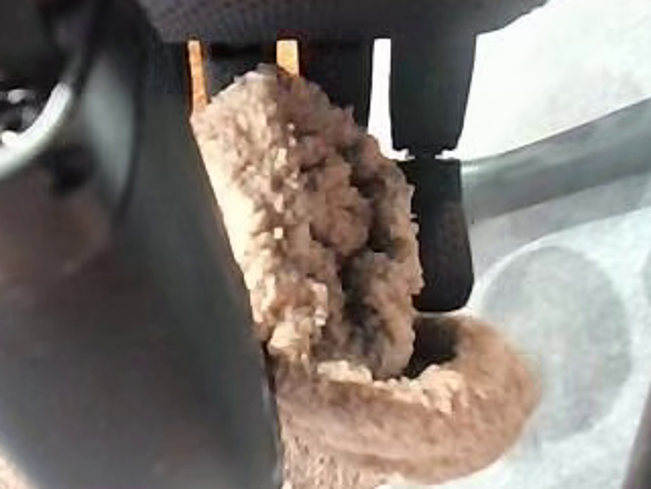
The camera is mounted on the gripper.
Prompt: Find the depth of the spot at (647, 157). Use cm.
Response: 25.3 centimetres.

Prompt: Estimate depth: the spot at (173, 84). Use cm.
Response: 5.9 centimetres.

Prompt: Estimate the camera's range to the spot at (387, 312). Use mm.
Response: 83 millimetres.

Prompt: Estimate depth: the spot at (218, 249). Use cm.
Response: 6.6 centimetres.

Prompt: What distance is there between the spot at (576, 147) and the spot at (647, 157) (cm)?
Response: 3.5 centimetres.

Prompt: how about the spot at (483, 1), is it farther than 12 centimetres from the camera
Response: Nope.

